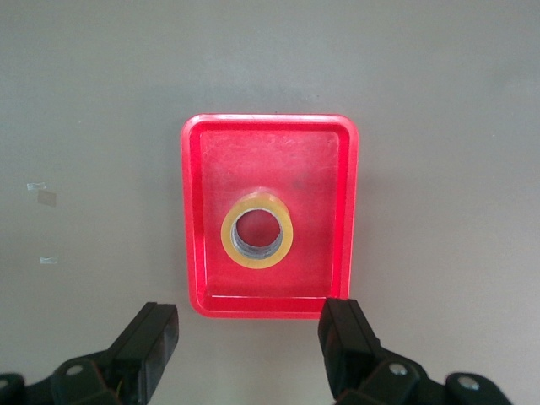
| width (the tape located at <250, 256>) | 106 millimeters |
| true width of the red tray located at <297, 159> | 263 millimeters |
